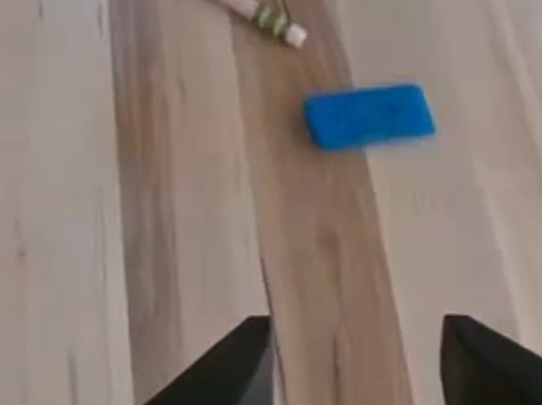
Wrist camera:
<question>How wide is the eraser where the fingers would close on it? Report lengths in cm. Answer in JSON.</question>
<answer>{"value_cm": 2.2}</answer>
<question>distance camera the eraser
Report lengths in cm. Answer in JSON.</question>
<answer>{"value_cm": 24.2}</answer>
